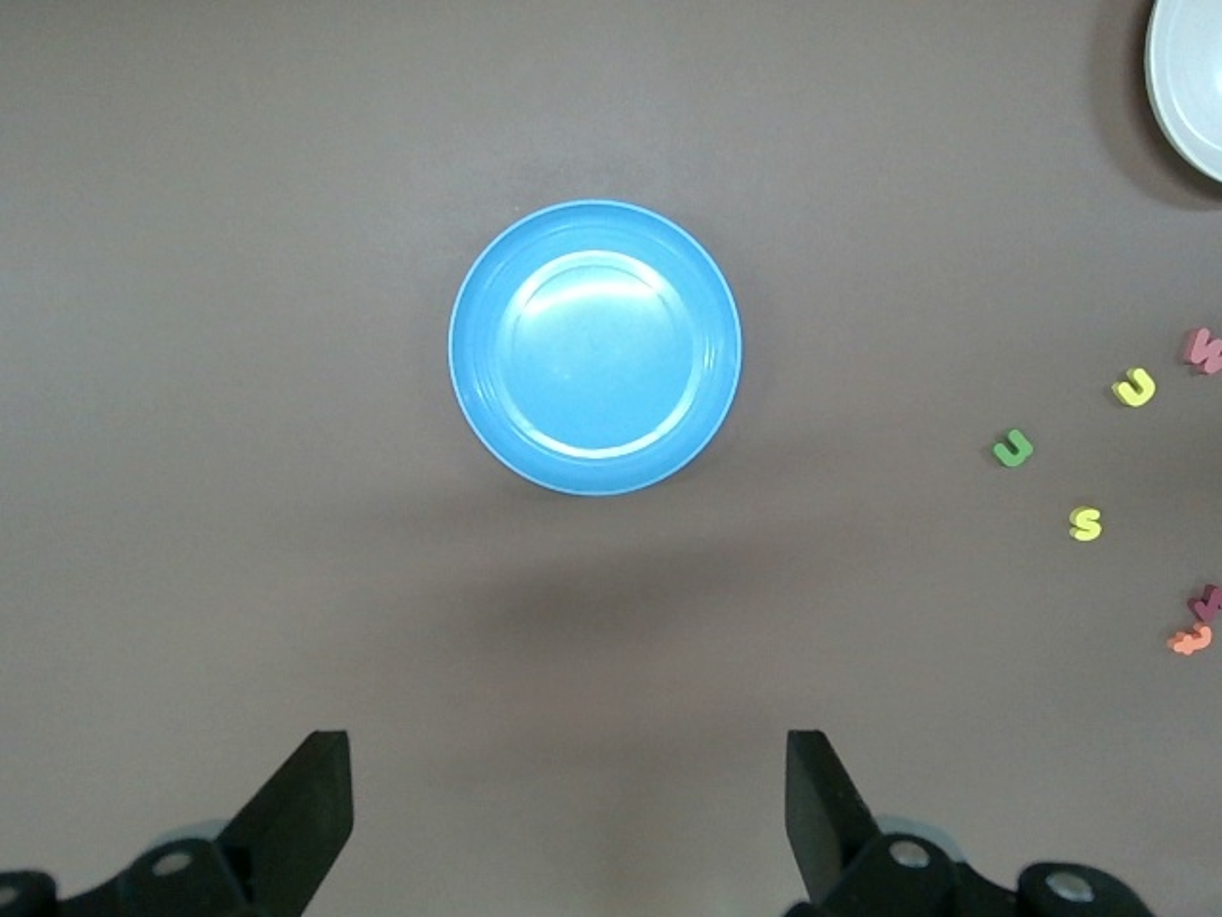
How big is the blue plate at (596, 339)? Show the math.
True size ~ 19.6 cm
Opposite edges: (594, 201), (594, 493)
Apparent size = 493 - 201 = 292 px
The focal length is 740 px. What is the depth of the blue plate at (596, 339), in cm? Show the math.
Distance = focal length * true size / apparent size = 740 * 19.6 / 292 = 49.7 cm
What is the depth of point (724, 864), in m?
0.60
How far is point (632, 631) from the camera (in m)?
0.56
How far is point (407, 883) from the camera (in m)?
0.59
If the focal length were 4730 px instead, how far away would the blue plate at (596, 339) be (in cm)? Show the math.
Distance = focal length * true size / apparent size = 4730 * 19.6 / 292 = 317.5 cm
